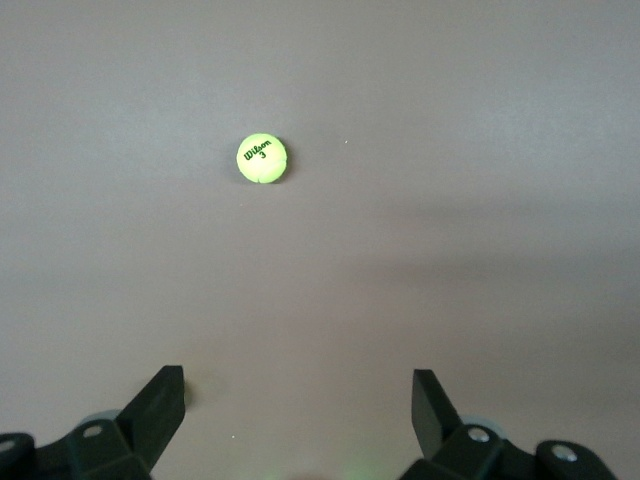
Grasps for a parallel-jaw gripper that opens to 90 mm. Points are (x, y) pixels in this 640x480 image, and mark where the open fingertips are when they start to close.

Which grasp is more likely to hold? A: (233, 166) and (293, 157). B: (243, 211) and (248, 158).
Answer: A

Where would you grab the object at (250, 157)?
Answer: [[258, 189], [267, 127]]

